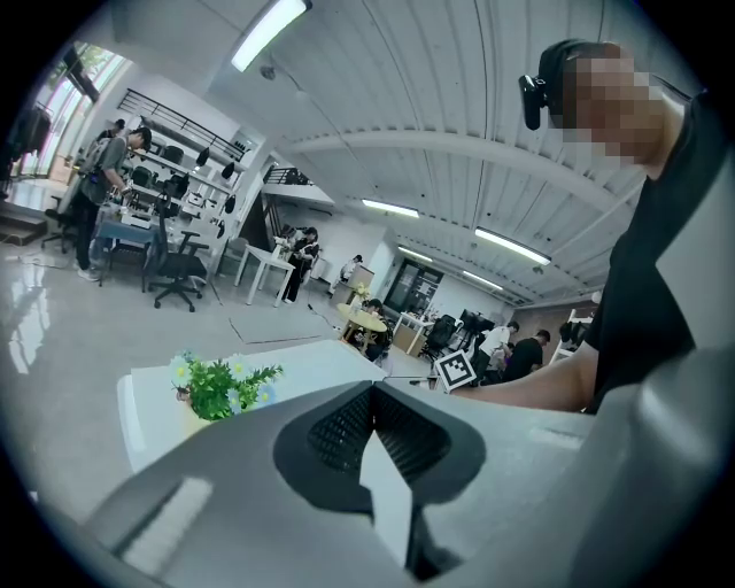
Question: Of the two, the spot at pixel (457, 254) and the spot at pixel (451, 213), which is closest to the camera?
Answer: The spot at pixel (451, 213)

Question: distance from camera to the spot at pixel (428, 304)?
Answer: 4.53 metres

Question: Depth ordering question: the spot at pixel (397, 252) in front of the spot at pixel (295, 273) relative to the camera?
Answer: No

Question: How far off is the spot at pixel (392, 269) from whoever took this picture?
Answer: 4.87 metres

Question: what depth is the spot at pixel (502, 316) at
Answer: 4.18 metres

Question: Q: distance between the spot at pixel (295, 273) and the spot at pixel (428, 304)?
Answer: 3.37 metres

Question: Estimate the true distance between the spot at pixel (392, 269) and the spot at pixel (397, 252).
Answer: 0.53 metres

Question: Please estimate how far the spot at pixel (502, 316) lies from the spot at pixel (457, 254).
Answer: 2.18 metres

